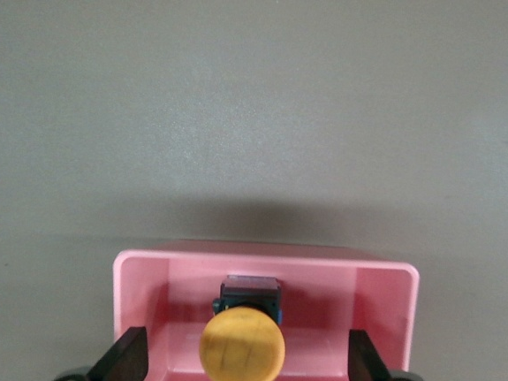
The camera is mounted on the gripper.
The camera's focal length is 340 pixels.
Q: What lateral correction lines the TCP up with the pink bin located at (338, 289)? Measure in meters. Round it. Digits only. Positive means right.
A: +0.06
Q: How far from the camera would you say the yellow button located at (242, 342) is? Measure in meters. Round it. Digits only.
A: 0.15
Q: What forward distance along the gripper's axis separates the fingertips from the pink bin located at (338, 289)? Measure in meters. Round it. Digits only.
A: 0.07
